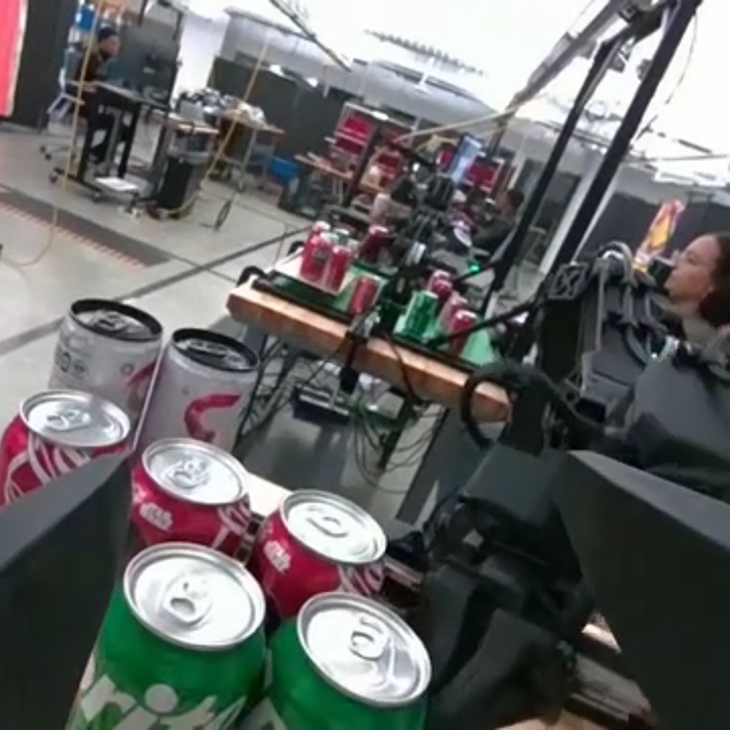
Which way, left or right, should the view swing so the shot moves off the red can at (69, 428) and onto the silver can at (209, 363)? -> right
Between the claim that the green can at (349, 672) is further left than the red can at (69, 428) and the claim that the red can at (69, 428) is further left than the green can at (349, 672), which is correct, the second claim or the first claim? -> the second claim
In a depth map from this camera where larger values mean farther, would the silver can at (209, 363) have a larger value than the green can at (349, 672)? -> yes
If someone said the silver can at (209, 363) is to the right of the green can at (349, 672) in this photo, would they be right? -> no
